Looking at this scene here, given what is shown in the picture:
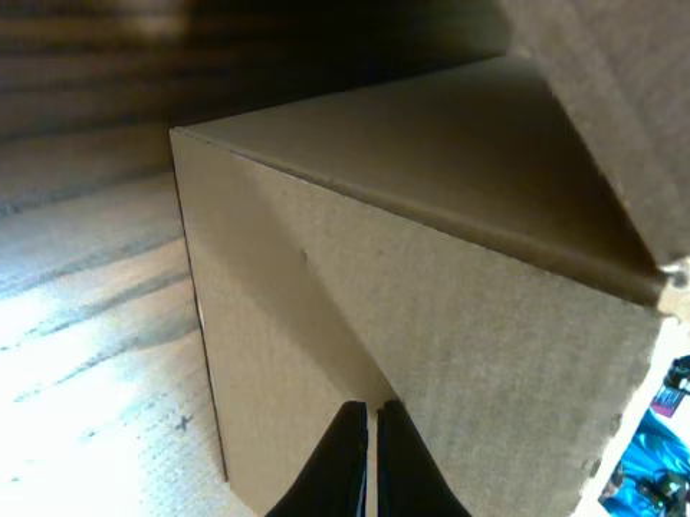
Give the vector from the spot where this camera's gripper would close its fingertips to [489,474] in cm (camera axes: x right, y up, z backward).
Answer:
(2.3, -0.7, 0.9)

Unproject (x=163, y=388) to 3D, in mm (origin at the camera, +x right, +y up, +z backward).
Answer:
(-50, -36, -131)

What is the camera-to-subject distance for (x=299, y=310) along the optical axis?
0.325 ft

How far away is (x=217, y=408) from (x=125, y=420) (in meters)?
0.031

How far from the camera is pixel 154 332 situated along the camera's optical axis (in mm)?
122

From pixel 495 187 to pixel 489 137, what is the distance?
3.3 centimetres

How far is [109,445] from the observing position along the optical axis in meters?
0.124

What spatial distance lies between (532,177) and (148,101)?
0.078 meters

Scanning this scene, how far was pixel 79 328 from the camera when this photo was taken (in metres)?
0.105

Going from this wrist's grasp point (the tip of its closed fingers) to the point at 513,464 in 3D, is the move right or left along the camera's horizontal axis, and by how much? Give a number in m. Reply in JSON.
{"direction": "right", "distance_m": 0.026}

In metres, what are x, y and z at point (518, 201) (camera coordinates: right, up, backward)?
(0.028, 0.009, -0.075)

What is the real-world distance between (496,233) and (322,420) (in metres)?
0.068

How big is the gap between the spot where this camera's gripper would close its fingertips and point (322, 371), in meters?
0.015

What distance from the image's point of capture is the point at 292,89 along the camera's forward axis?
0.423 ft

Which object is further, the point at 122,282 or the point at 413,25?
the point at 413,25

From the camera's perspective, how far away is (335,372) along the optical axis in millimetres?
100

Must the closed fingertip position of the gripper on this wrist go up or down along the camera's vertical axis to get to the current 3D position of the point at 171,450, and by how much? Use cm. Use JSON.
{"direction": "down", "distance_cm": 2.4}

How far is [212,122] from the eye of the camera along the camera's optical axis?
0.110 metres

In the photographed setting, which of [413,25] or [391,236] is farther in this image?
[413,25]

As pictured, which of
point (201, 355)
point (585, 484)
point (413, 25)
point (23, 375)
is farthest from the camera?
point (413, 25)

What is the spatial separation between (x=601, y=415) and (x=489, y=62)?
0.619ft

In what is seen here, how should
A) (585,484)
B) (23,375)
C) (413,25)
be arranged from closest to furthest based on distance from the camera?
(585,484)
(23,375)
(413,25)

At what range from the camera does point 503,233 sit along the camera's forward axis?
2.58 inches

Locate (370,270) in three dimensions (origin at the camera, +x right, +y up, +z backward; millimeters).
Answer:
(5, -2, -82)

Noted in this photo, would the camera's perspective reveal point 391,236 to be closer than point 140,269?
Yes

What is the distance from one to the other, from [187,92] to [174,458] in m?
0.108

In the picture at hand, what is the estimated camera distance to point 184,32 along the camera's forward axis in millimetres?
99
